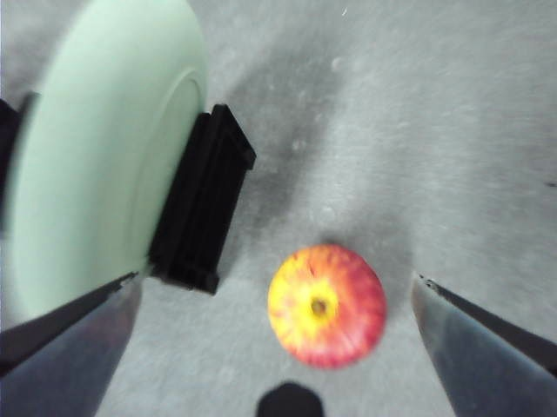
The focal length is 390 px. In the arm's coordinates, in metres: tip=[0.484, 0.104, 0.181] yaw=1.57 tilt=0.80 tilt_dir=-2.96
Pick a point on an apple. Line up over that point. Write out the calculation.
Apple: at (325, 301)
Where the gripper would land: (315, 320)
Offset right in the picture ≈ 0.006 m
Offset up in the picture ≈ 0.010 m
Picture right, in the arm's axes = (cos(yaw), sin(yaw)) = (cos(1.57), sin(1.57)) = (0.001, 1.000)
Picture up, in the arm's axes = (-sin(yaw), cos(yaw)) = (-1.000, 0.001)
Move = offset right × picture right + offset up × picture up = 0.006 × (0.001, 1.000) + 0.010 × (-1.000, 0.001) = (-0.010, 0.006) m
New position = tip + move = (0.484, 0.104) + (-0.010, 0.006) = (0.474, 0.110) m
Distance to move = √((-0.010)² + 0.006²) = 0.012 m
Already lined up (within 0.02 m)? 0.012 < 0.02, so yes
